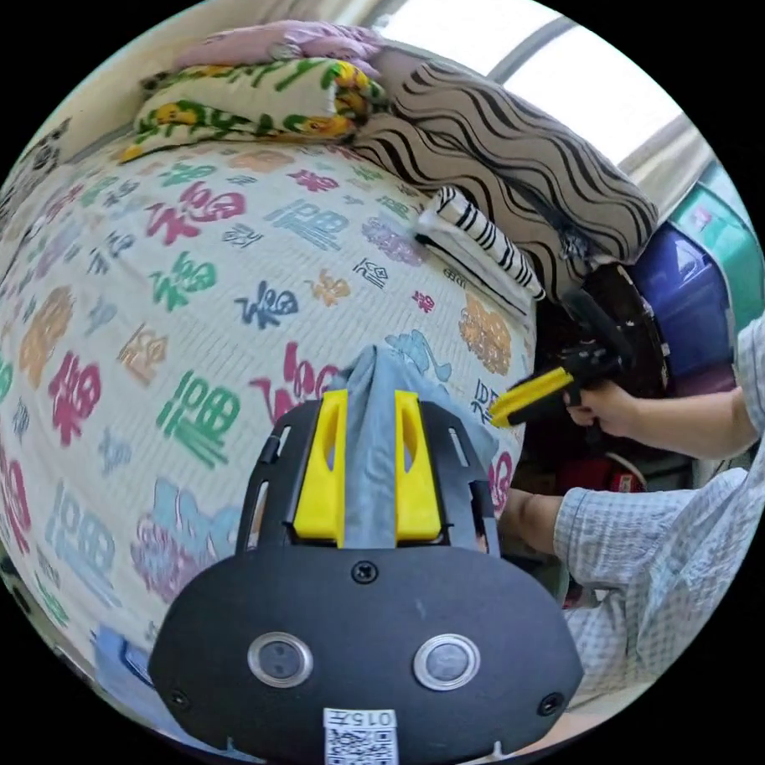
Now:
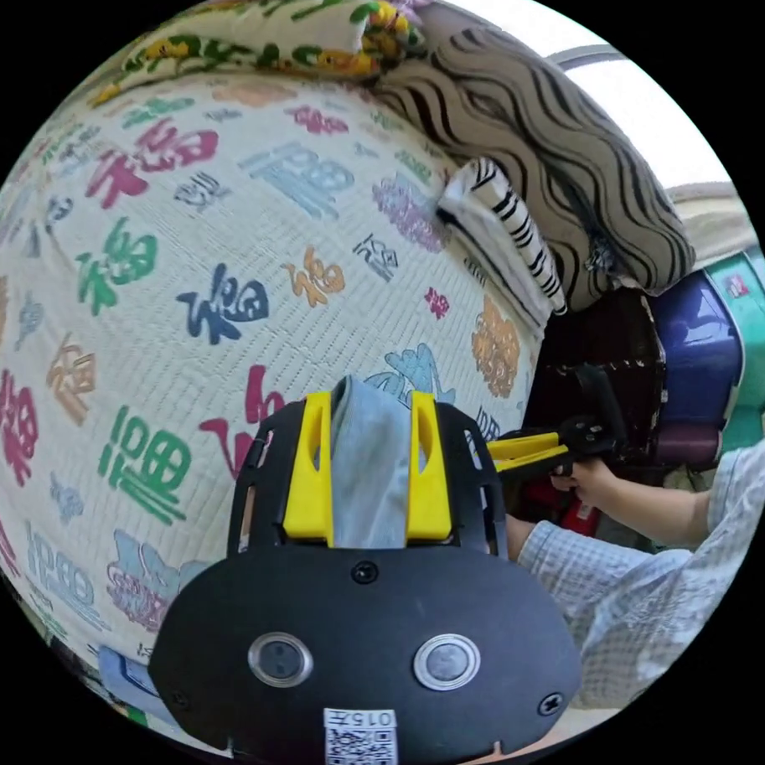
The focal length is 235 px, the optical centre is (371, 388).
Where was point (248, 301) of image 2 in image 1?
[284, 303]
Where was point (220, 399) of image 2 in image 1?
[266, 364]
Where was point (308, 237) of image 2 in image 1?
[321, 263]
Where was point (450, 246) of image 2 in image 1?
[430, 261]
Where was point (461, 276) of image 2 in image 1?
[442, 281]
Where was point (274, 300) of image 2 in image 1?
[301, 302]
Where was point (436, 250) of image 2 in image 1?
[417, 265]
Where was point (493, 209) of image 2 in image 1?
[457, 223]
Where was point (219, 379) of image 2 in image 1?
[265, 351]
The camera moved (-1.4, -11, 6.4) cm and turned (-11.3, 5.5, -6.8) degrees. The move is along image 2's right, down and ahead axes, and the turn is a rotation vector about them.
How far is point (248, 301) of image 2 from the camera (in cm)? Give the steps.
In image 1: (284, 303)
Lens distortion: too large to triangulate
Depth by eye ≈ 20.6 cm
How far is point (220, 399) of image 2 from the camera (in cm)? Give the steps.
In image 1: (266, 364)
Lens distortion: too large to triangulate
Depth by eye ≈ 19.1 cm
